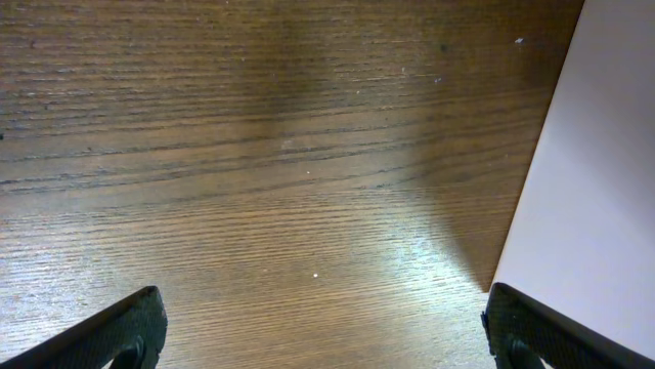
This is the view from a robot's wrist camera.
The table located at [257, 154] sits 5.1 inches from the camera.
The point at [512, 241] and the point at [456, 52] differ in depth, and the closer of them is the point at [456, 52].
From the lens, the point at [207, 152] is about 4.9 inches away.
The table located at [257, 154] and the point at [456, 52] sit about 3.4 inches from each other.
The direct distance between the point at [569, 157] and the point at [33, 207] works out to 8.3 inches.
